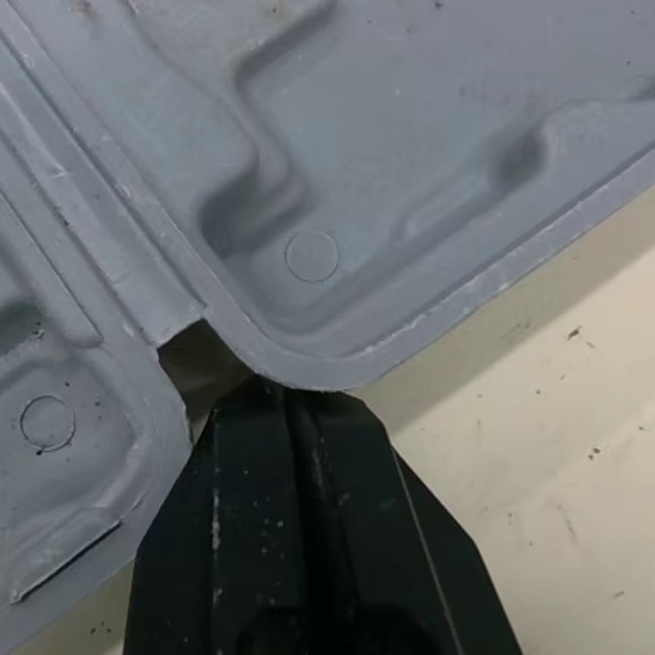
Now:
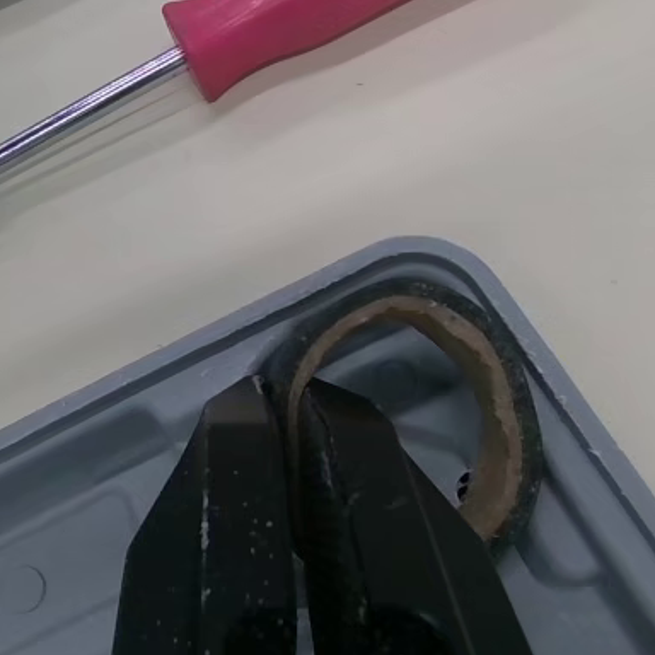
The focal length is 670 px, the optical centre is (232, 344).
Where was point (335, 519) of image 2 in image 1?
on the gripper
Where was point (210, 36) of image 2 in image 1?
out of view
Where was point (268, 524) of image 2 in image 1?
on the gripper
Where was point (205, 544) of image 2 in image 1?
on the gripper
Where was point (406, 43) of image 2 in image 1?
out of view
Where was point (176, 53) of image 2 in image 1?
out of view
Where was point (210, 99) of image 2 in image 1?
out of view
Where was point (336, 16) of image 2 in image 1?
out of view
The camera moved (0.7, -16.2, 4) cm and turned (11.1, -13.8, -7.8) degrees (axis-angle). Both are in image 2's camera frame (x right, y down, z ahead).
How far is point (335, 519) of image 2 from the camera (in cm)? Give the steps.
Match in image 1: it moves with the camera, so can't triangulate
Depth by eye ≈ 6.8 cm
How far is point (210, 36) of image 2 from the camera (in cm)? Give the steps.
Match in image 1: out of view, so can't triangulate
Depth by eye ≈ 13.9 cm
